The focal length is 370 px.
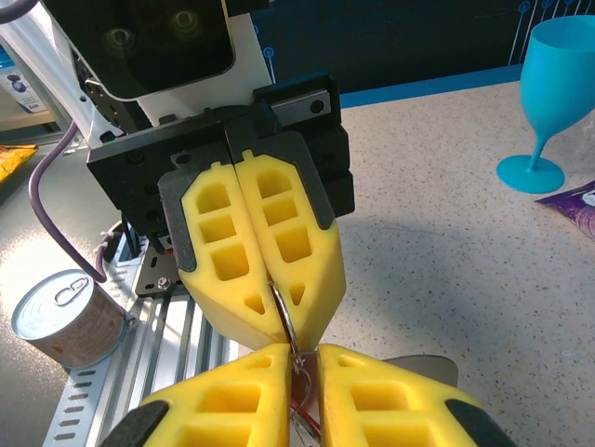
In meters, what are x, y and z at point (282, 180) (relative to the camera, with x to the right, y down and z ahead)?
(-0.006, -0.016, 0.123)

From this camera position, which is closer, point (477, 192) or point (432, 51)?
point (477, 192)

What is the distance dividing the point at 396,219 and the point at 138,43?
365mm

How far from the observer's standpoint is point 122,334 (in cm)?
36.5

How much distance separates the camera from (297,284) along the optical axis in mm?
105

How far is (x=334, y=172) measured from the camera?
0.17 m

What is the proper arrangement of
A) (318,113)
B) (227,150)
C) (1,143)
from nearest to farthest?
(227,150) → (318,113) → (1,143)

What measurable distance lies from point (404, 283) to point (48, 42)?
1.296 feet

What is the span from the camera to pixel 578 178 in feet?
1.42

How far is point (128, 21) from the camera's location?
0.323ft

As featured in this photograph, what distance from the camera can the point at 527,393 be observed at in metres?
0.28

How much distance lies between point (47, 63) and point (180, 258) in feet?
1.05

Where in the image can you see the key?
(305, 414)

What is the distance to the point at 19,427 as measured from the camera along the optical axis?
321 millimetres

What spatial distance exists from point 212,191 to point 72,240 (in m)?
0.46

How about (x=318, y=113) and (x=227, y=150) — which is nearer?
(x=227, y=150)

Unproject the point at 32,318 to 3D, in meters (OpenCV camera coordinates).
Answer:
(-0.239, 0.081, 0.322)

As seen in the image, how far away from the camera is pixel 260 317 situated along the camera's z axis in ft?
0.33
